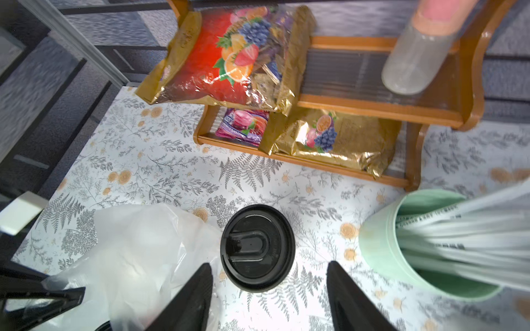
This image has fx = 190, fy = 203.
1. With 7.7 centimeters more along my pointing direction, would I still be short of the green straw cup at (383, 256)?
yes
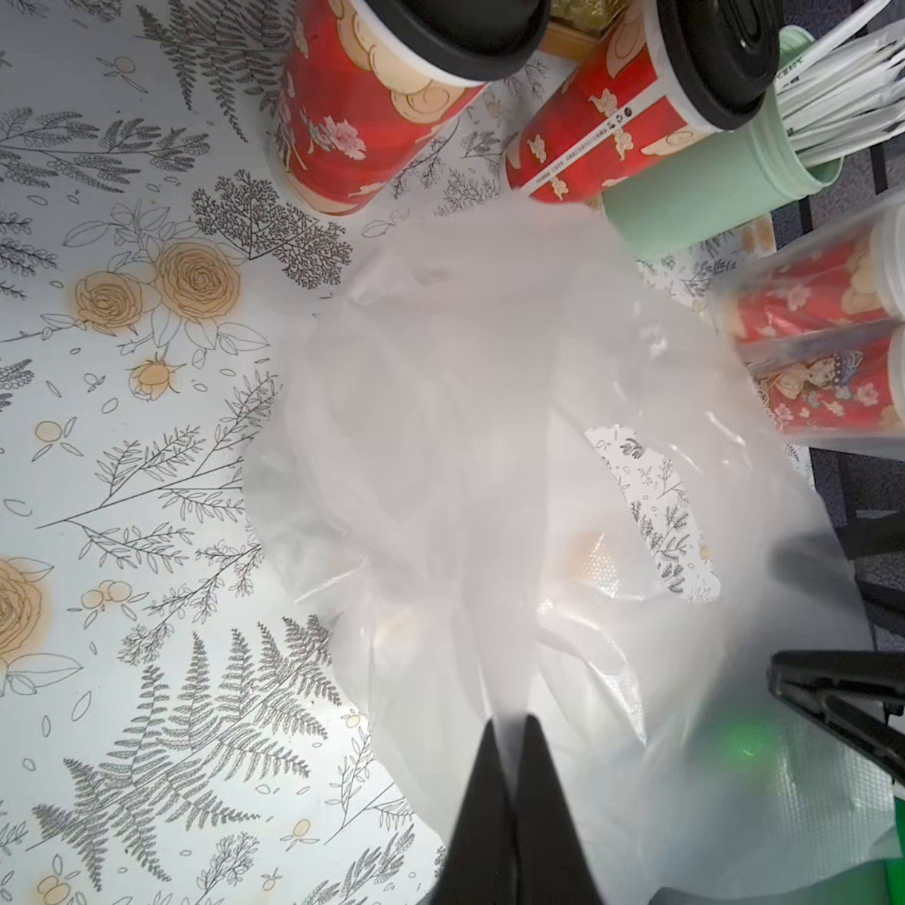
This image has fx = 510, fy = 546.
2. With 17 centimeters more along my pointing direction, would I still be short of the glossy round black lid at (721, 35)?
yes
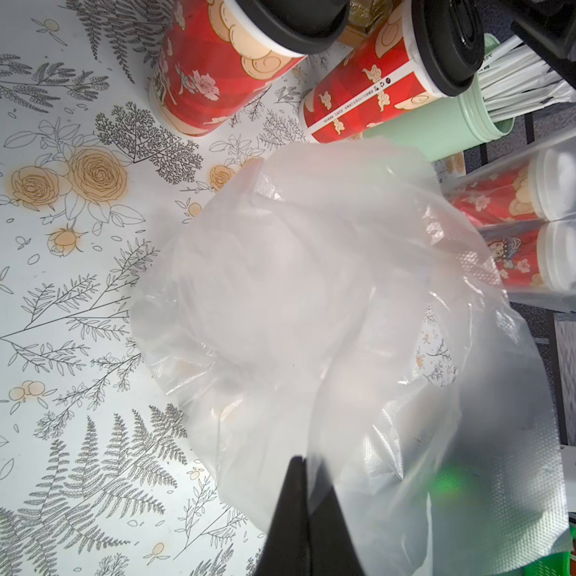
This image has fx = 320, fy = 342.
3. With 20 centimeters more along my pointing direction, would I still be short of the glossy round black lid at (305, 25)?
no
